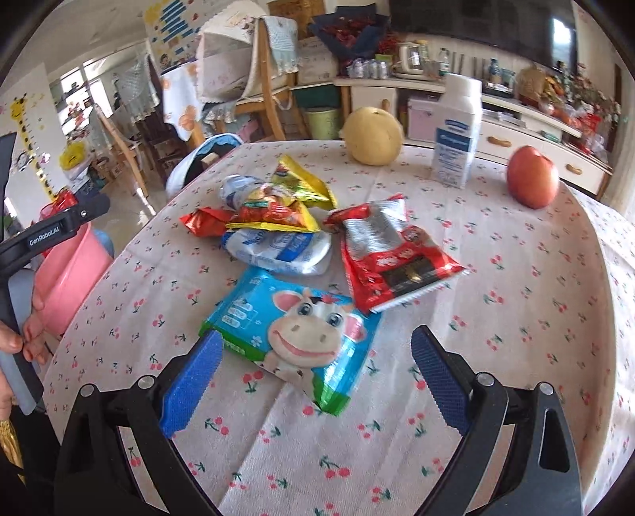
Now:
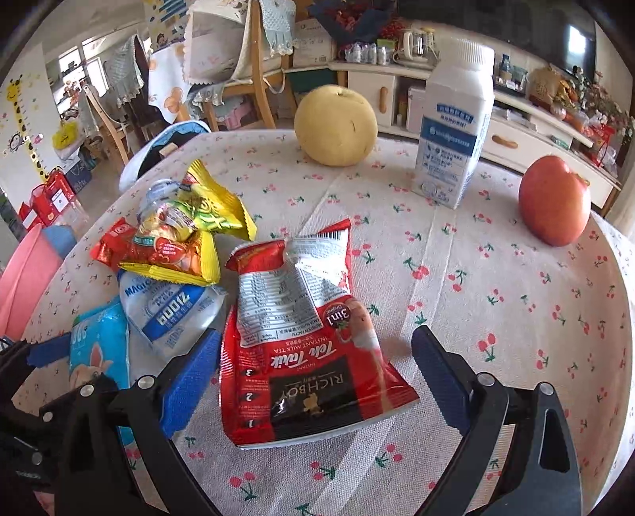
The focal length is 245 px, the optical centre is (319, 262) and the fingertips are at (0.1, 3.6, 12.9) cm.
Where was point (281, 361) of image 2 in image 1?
[383, 261]
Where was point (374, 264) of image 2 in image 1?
[418, 220]
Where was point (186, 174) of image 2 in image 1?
[279, 165]
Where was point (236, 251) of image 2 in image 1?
[332, 212]
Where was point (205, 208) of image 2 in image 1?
[303, 186]
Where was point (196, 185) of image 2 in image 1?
[290, 171]
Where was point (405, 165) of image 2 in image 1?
[423, 163]
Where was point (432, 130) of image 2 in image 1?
[442, 136]
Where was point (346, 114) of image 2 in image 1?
[383, 127]
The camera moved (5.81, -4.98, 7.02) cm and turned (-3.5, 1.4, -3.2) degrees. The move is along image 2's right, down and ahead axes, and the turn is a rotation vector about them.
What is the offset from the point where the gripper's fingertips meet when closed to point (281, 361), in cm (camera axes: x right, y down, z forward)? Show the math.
Same point in image 1: (383, 261)
Lens distortion: small
Without the rotation = (383, 261) rotated by (3.5, -1.4, 3.2) degrees = (377, 249)
Parallax in y = 249 - 361 = -112 px
Pixels from centre = 249 - 262 = -13 px
Depth = (focal length * move down - pixels from centre * move ahead) / parallax = (245 * (-4.98) - (-13) * 7.02) / (-112) = (-1220.1 - (-91.26)) / (-112) = -1128.84 / (-112) = 10.1 cm
Right of the camera ≈ -1.7 cm
Down from the camera ≈ 4.3 cm
From the fingertips = (right, down, depth) - fingertips = (-1.7, 4.3, 10.1) - (0.1, 3.6, 12.9) = (-1.8, 0.7, -2.8) cm
Between the fingers? maybe
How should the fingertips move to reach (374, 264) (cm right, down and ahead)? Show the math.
Same point in image 1: (418, 220)
Lens distortion: small
Without the rotation = (418, 220) rotated by (3.5, -1.4, 3.2) degrees = (415, 210)
Parallax in y = 210 - 264 = -54 px
Pixels from centre = 210 - 262 = -52 px
Depth = (focal length * move down - pixels from centre * move ahead) / parallax = (245 * (-4.98) - (-52) * 7.02) / (-54) = (-1220.1 - (-365.04)) / (-54) = -855.06 / (-54) = 15.8 cm
Right of the camera = (x - centre x) * depth / focal length = (374 - 319) * 15.8 / 245 = 3.5 cm
Down from the camera = (y - centre y) * depth / focal length = (264 - 262) * 15.8 / 245 = 0.1 cm
From the fingertips = (right, down, depth) - fingertips = (3.5, 0.1, 15.8) - (0.1, 3.6, 12.9) = (3.4, -3.5, 2.9) cm
Between the fingers? no
